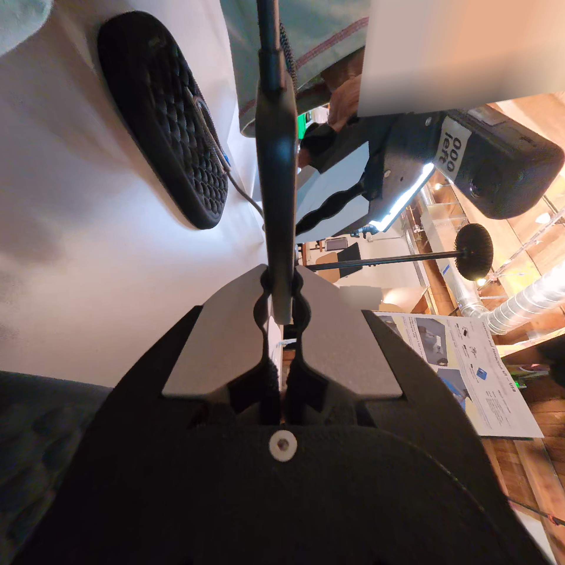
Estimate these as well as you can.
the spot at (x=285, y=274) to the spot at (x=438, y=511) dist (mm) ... 79
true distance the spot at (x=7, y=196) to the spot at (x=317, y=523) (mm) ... 175
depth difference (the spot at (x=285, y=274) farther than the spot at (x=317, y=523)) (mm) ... 62
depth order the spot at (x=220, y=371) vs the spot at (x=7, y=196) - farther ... spot at (x=7, y=196)
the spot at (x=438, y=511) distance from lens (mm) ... 42
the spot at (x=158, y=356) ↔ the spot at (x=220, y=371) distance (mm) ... 21
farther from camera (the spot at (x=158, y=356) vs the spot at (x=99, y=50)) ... spot at (x=99, y=50)
